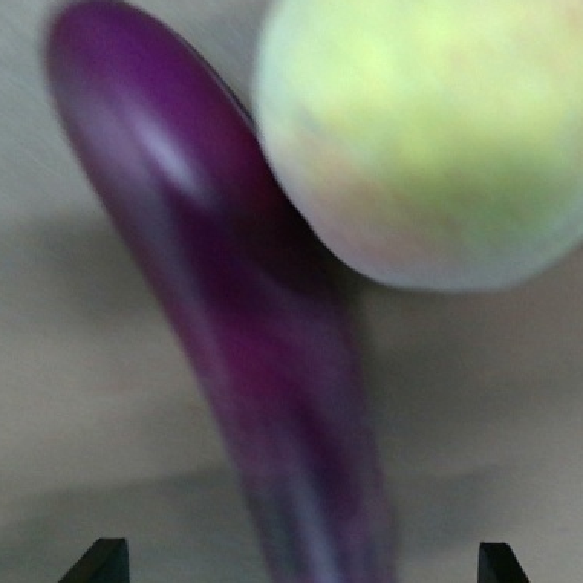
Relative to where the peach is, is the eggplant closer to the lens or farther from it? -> Farther.
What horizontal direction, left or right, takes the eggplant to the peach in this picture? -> Right.
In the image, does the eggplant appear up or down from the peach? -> Down.
